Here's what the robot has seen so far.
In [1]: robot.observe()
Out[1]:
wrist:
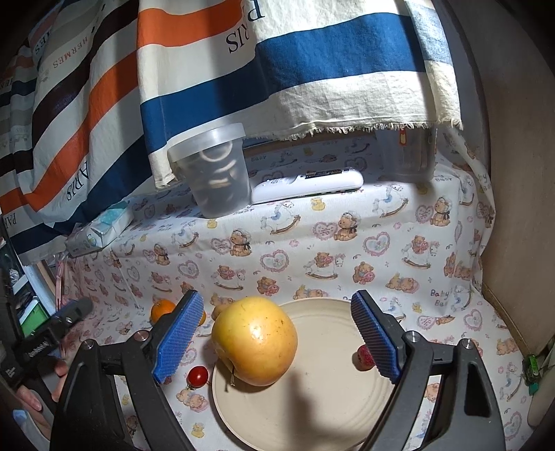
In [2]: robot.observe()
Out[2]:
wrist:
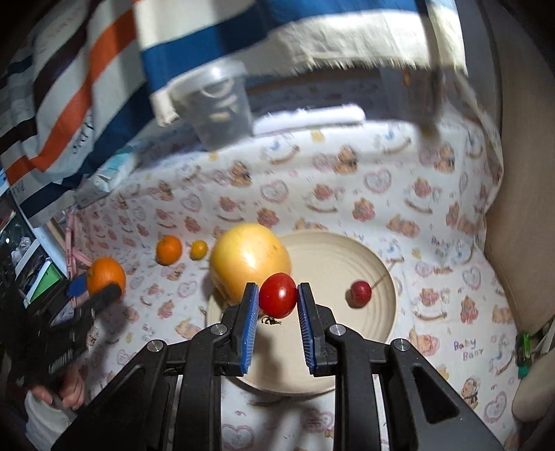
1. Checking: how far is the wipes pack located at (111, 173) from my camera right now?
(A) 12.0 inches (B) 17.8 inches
(A) 12.0 inches
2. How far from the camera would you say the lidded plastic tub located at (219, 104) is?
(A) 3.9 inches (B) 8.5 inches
(B) 8.5 inches
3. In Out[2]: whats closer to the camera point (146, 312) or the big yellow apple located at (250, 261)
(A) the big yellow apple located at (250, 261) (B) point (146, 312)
(A) the big yellow apple located at (250, 261)
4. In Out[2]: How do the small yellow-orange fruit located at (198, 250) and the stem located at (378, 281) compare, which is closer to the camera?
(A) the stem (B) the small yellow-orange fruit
(A) the stem
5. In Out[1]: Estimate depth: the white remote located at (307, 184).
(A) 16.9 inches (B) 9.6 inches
(B) 9.6 inches
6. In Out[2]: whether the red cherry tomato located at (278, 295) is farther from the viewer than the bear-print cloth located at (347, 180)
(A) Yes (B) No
(B) No
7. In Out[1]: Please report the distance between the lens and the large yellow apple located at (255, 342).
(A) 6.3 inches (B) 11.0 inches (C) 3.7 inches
(A) 6.3 inches
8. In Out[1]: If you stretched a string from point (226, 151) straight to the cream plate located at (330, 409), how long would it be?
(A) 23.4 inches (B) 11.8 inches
(B) 11.8 inches
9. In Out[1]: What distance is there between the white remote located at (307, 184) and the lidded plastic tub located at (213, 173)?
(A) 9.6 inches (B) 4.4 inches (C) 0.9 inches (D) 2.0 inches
(B) 4.4 inches
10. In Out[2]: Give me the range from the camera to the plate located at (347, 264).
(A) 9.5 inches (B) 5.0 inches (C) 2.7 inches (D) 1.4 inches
(A) 9.5 inches
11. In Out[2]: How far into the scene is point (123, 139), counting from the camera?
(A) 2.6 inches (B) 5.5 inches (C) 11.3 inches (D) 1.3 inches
(C) 11.3 inches
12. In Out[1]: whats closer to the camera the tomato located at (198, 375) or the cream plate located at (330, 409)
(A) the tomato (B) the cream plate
(B) the cream plate
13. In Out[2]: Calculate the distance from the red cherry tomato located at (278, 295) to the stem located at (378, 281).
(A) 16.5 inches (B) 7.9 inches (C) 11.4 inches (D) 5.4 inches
(D) 5.4 inches
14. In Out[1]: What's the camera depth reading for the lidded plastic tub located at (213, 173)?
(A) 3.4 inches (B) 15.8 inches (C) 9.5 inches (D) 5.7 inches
(C) 9.5 inches
